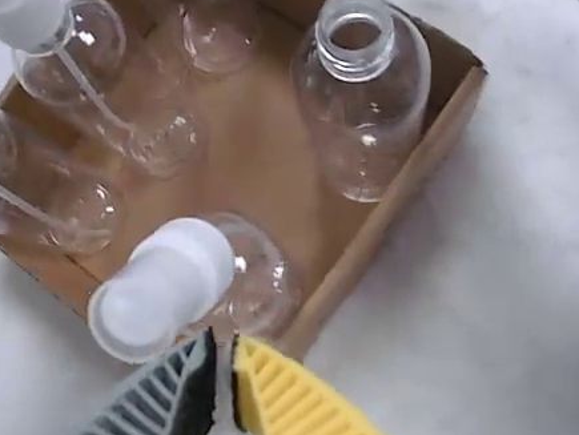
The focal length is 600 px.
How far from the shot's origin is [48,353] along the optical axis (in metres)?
0.269

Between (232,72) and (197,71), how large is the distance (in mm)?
16

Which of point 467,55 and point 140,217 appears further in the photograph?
point 140,217

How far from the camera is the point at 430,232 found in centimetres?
25.2

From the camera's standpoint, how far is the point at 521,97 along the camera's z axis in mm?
260

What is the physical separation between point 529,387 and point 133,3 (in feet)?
0.738

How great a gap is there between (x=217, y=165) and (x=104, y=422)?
0.612 feet

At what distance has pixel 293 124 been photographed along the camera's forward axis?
274 mm

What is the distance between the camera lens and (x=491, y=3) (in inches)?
10.72

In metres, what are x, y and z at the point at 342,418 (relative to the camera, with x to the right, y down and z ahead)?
(0.009, 0.035, 0.104)

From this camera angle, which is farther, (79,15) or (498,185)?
(498,185)

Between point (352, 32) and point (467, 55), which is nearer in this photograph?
point (352, 32)

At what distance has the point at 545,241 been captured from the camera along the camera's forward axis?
244mm

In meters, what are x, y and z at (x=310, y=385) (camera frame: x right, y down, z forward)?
(0.004, 0.032, 0.113)

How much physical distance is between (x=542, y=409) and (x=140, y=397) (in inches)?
7.05

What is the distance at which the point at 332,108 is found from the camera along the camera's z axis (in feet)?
0.590

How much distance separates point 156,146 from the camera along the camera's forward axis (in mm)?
277

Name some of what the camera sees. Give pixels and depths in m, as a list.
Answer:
- cardboard box (419,157): 0.204 m
